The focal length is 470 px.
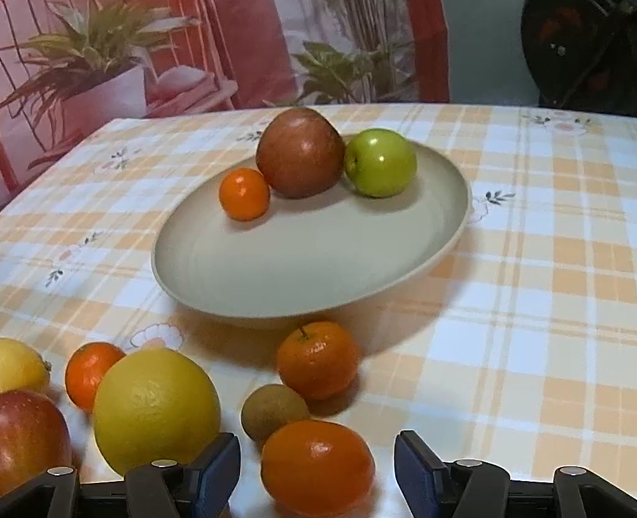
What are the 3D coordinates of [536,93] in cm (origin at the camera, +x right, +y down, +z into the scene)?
(74.2, -59.6, 145.9)

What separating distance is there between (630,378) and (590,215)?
12.7cm

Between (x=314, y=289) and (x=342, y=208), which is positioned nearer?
(x=314, y=289)

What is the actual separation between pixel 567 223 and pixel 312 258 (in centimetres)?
16.0

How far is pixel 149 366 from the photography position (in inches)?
6.98

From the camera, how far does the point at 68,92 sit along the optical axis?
2.116 ft

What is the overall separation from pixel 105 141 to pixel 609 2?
3.733ft

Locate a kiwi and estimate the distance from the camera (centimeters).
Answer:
(274, 411), 18.3 centimeters

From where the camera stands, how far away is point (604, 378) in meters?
0.180

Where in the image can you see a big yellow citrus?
[156, 411]

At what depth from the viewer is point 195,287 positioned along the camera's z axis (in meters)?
0.278

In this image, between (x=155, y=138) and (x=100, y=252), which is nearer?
(x=100, y=252)

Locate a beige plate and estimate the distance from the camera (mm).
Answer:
(314,261), 280 mm

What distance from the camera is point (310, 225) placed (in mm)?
309

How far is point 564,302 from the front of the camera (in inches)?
8.66

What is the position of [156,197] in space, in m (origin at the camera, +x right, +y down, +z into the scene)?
(-0.144, -0.058, 0.408)

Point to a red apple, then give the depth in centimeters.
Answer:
(300, 153), 30.6 centimeters

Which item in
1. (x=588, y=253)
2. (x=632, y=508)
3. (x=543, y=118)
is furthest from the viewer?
(x=543, y=118)

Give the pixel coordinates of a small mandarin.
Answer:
(93,373)

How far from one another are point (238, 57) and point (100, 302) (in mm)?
613

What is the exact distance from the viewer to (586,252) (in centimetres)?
24.3

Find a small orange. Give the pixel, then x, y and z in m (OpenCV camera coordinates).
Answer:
(244, 194), at (-0.049, -0.044, 0.315)

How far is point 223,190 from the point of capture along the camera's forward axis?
32.1cm
